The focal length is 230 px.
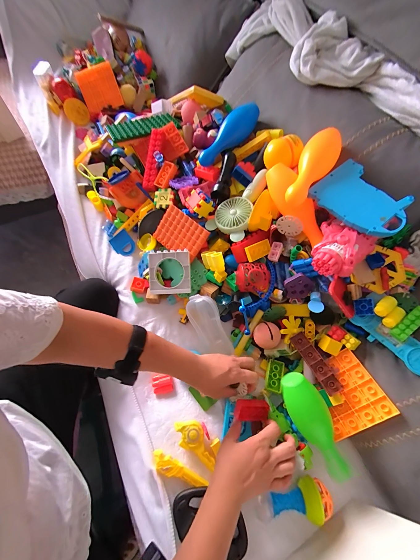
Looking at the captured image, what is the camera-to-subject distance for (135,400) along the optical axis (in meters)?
0.50

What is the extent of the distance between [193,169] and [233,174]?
0.11m

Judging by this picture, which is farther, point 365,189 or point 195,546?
point 365,189

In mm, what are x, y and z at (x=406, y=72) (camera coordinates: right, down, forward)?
(367, -387, 437)

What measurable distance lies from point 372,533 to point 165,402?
39.3 centimetres

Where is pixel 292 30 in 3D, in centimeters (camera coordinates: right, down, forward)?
(20.4, -62.1, 58.2)

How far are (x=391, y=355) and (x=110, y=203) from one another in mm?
758

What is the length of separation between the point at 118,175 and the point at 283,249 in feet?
1.62

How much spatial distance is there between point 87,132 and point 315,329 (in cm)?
96.0

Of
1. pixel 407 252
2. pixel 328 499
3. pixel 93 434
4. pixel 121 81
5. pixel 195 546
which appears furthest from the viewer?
pixel 121 81

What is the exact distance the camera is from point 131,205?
0.64 m

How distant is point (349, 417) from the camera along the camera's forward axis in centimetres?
43.7

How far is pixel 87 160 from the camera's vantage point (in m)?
0.70

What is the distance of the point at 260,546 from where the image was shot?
40.6 centimetres

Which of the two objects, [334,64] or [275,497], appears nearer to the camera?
[275,497]

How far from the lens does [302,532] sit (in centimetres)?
41.5

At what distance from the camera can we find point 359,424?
42.4 centimetres

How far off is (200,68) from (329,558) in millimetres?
1230

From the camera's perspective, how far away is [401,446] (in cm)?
40.0

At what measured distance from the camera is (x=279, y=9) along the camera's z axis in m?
0.59

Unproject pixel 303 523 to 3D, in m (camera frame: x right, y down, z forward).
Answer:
(0.166, 0.435, 0.418)

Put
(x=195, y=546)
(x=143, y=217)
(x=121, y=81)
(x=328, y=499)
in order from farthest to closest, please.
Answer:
(x=121, y=81), (x=143, y=217), (x=328, y=499), (x=195, y=546)

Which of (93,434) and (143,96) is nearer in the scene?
(93,434)
